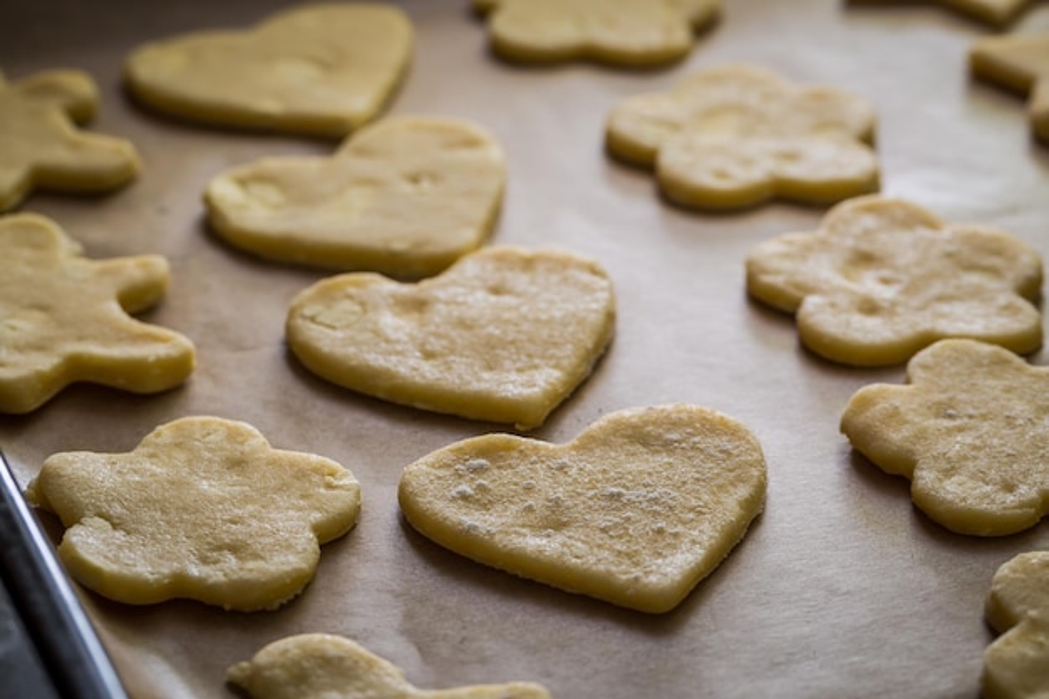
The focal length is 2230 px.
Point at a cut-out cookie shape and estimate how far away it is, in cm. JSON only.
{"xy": [597, 503], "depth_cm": 38.1}
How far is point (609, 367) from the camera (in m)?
0.426
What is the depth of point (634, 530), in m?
0.376
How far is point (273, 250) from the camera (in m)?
0.457
